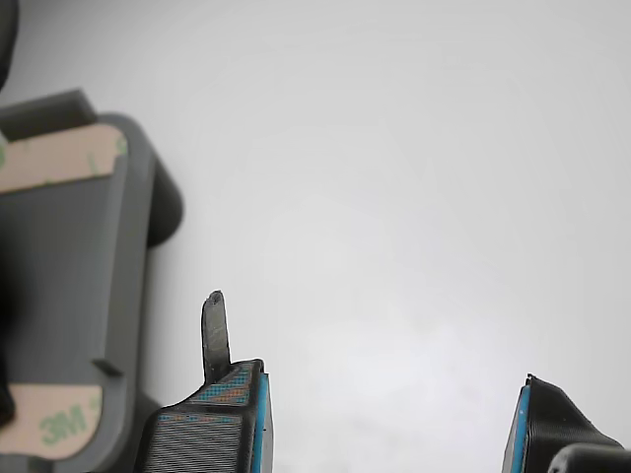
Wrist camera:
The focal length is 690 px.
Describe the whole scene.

Two dark gripper fingers with blue inner edges reach in from the bottom of the view, spread apart over a mostly empty white surface. On the left is a grey plastic part with rounded corners and beige adhesive strips, one of them marked 3M. A dark object is partly visible at the top left corner.

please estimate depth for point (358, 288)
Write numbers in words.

twenty-nine centimetres

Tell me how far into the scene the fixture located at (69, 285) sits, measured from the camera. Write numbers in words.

twenty-seven centimetres

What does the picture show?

A gripper's two dark fingers are open above a plain white surface, with a grey plastic part at the left.

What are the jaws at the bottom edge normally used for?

Gripping and holding objects.

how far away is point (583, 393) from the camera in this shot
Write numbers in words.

twenty-five centimetres

